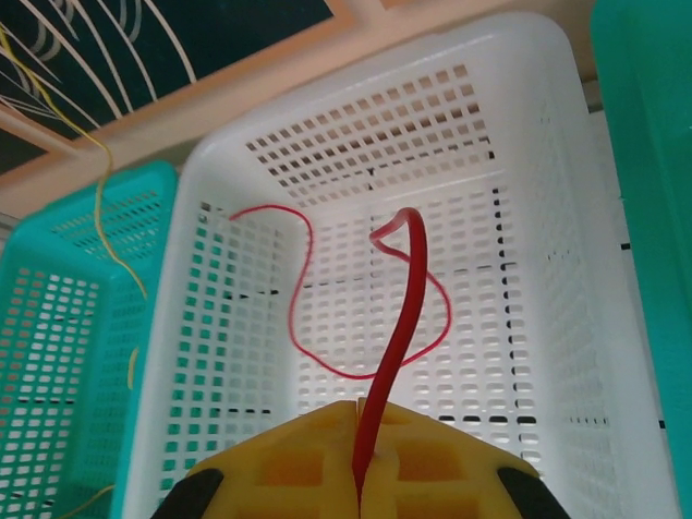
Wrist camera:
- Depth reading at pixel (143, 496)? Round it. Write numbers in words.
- twenty-five centimetres
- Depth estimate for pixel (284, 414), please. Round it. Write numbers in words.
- thirty-three centimetres
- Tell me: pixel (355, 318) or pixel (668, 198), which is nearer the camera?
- pixel (668, 198)
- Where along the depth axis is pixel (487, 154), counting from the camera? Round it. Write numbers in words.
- thirty centimetres
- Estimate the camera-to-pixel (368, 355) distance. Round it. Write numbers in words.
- thirty-one centimetres
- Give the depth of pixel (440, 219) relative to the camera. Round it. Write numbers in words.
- thirty-two centimetres
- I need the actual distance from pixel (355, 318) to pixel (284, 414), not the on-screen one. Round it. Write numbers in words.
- nine centimetres
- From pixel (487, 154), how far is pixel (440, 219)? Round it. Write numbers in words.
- six centimetres
